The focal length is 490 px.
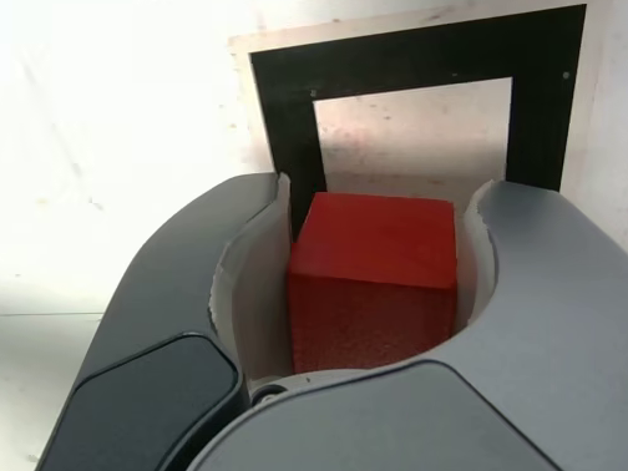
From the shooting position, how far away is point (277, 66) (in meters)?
0.153

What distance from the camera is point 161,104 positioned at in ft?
0.539

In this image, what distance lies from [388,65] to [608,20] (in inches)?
2.41

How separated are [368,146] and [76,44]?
103 mm

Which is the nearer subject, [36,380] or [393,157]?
[393,157]

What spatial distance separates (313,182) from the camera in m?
0.177

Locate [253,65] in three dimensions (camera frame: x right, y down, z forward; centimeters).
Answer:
(-1.9, -5.5, 15.4)

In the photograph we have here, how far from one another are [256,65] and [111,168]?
0.072 m

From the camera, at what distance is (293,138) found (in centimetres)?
16.8

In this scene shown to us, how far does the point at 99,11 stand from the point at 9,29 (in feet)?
0.111

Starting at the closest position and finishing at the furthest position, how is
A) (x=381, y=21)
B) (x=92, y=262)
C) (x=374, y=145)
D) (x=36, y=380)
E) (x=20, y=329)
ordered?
(x=381, y=21)
(x=374, y=145)
(x=92, y=262)
(x=20, y=329)
(x=36, y=380)

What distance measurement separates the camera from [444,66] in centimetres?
14.9

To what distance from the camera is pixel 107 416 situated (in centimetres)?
6.4

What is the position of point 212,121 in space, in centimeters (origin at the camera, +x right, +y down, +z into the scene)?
(-3.5, -4.0, 16.6)

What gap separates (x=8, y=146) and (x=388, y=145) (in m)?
0.144

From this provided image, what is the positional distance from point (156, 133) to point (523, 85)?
12.3cm

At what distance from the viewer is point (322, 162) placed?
0.565 feet

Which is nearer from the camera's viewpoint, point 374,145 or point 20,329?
point 374,145

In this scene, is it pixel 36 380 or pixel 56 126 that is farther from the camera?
pixel 36 380

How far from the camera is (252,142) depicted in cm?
17.0

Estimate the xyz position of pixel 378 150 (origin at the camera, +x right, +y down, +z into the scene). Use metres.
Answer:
(0.022, -0.029, 0.167)

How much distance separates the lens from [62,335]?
0.799 feet

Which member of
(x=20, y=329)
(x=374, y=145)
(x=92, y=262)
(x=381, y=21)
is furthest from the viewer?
(x=20, y=329)
